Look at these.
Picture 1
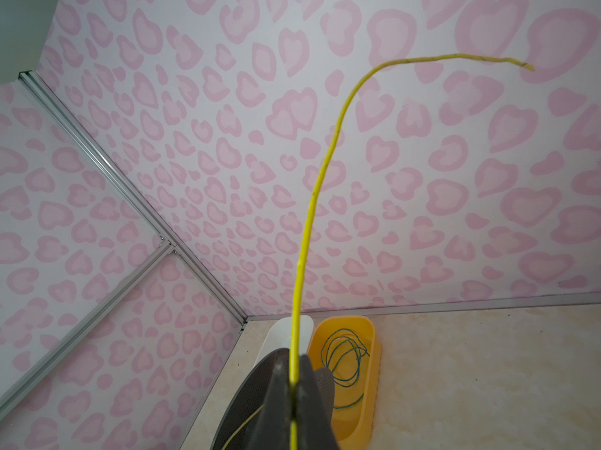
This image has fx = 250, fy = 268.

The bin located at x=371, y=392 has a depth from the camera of 0.48 m.
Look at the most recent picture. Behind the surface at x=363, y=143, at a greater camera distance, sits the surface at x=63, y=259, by 0.17 m.
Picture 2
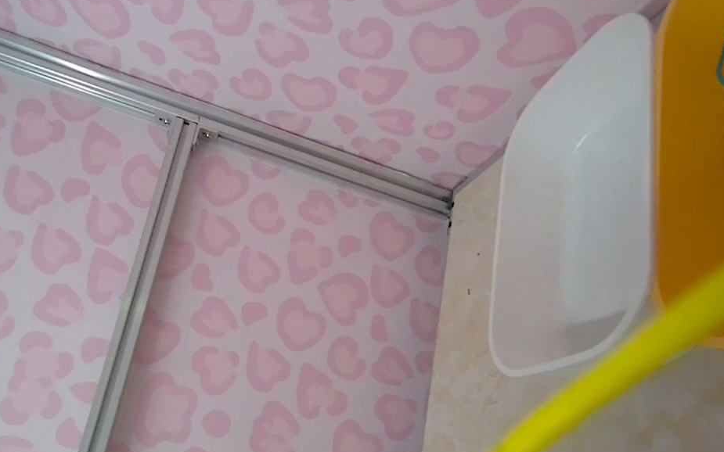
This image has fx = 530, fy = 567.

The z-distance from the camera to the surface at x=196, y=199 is 0.73 m.
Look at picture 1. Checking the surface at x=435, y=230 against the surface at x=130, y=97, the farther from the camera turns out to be the surface at x=130, y=97.
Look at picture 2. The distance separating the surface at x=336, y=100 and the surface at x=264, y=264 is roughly 0.23 m.
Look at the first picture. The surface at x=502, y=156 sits 0.40 m from the camera.
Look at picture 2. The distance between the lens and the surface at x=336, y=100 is 0.71 m.
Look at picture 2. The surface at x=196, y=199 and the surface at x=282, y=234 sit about 0.13 m from each other.
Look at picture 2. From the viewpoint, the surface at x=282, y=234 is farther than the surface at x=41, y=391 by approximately 0.18 m.
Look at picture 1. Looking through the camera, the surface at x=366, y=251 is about 0.61 m away.
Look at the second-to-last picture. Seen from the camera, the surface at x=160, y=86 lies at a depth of 0.56 m.
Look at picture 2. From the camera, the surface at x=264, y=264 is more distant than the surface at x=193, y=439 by 0.11 m.
